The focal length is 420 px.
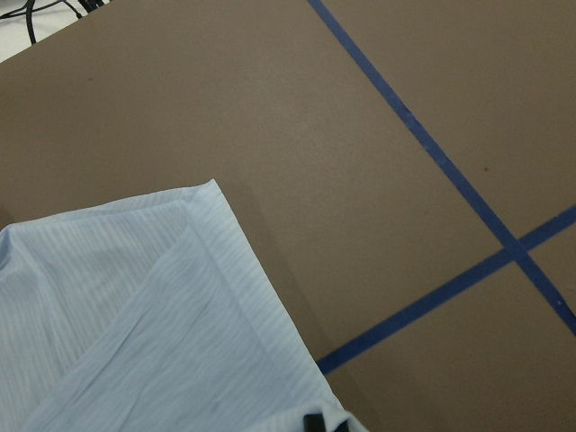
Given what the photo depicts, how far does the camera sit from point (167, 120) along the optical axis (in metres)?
0.361

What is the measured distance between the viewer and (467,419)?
248 millimetres

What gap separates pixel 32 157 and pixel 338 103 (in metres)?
0.271

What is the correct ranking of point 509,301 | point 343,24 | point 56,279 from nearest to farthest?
point 509,301 < point 56,279 < point 343,24

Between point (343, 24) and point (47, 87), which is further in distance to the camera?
point (47, 87)

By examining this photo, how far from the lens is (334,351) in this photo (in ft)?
0.896

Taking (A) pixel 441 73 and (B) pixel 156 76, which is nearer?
(A) pixel 441 73

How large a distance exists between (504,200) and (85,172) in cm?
33.0

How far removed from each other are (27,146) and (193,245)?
0.634ft

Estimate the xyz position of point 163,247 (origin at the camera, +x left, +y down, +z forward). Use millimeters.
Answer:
(96, 25, 317)

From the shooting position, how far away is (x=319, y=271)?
294 millimetres

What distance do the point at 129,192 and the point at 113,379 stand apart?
0.143 meters

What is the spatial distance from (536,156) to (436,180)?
2.84 inches

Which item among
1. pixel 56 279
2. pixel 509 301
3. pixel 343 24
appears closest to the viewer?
pixel 509 301

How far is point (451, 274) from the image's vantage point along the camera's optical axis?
11.00 inches

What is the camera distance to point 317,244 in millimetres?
301

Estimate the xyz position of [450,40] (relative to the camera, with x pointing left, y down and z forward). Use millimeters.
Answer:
(-134, -144, 344)

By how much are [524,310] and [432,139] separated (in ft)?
0.446

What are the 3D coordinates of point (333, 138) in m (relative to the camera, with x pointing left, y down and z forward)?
(-0.035, -0.061, 0.330)

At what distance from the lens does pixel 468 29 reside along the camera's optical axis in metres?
0.346

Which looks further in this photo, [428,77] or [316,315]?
[428,77]

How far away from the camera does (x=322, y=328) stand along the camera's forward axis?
0.279 meters

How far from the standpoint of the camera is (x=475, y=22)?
347 mm
